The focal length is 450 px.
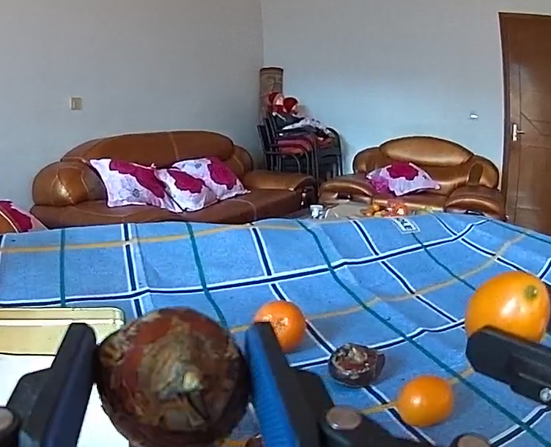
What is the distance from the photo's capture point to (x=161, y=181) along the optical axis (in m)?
2.69

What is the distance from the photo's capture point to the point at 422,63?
4.06 m

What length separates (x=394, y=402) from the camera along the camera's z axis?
0.31 m

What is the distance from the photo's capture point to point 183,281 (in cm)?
48.0

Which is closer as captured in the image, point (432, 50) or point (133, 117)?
point (133, 117)

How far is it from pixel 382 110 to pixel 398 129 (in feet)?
0.81

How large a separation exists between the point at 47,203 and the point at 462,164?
3334mm

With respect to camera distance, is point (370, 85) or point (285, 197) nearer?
point (285, 197)

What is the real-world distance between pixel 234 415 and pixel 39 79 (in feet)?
9.73

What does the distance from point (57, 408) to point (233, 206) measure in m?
2.87

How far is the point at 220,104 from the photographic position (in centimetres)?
415.1

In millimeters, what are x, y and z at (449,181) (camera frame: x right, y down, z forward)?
(1500, -342, 3613)

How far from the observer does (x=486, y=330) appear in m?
0.15

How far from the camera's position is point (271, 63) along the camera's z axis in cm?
475.0

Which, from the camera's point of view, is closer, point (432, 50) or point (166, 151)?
point (166, 151)

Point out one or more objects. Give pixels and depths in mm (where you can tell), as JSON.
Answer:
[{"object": "dark brown mangosteen", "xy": [173, 380], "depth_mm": 97}, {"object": "mandarin", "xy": [282, 323]}, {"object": "smaller orange fruit", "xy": [426, 400], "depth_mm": 274}, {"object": "blue checked cloth", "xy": [365, 276], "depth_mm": 537}]

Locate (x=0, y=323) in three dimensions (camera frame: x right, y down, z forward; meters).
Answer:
(-0.220, 0.085, 0.308)

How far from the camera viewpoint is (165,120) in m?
3.54
